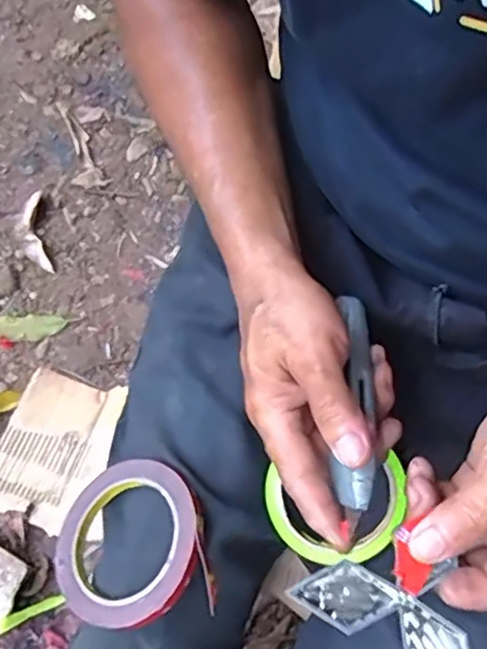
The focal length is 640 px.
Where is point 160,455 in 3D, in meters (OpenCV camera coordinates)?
(-0.058, 0.091, 0.444)

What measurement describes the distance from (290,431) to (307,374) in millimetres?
33

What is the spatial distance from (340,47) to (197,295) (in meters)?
0.211

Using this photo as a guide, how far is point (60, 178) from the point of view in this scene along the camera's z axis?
88.5 cm

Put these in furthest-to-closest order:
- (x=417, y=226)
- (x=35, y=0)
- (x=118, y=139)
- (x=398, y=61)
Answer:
(x=35, y=0) → (x=118, y=139) → (x=417, y=226) → (x=398, y=61)

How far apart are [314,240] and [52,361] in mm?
459

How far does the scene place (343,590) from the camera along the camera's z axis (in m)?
0.297

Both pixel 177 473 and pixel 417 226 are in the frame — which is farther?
pixel 177 473

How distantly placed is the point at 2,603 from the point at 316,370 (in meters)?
0.505

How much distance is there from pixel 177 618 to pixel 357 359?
0.670 ft

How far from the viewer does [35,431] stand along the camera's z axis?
737 mm

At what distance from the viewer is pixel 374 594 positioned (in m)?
0.299

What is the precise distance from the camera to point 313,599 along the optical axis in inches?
11.66

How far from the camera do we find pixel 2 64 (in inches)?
38.15

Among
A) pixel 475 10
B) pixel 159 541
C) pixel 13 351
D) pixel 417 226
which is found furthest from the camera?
pixel 13 351

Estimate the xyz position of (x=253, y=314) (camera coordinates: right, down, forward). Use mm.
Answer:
(5, -5, 344)

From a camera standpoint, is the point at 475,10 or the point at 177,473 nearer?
the point at 475,10

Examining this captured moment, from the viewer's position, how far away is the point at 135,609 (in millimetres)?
386

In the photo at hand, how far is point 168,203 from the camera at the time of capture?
88.2 cm

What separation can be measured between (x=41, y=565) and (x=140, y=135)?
0.582 m

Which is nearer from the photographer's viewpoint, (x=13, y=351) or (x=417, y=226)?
(x=417, y=226)

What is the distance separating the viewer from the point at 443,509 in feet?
0.991

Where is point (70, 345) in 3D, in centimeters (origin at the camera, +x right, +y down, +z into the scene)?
(-21.1, 2.6, 78.7)
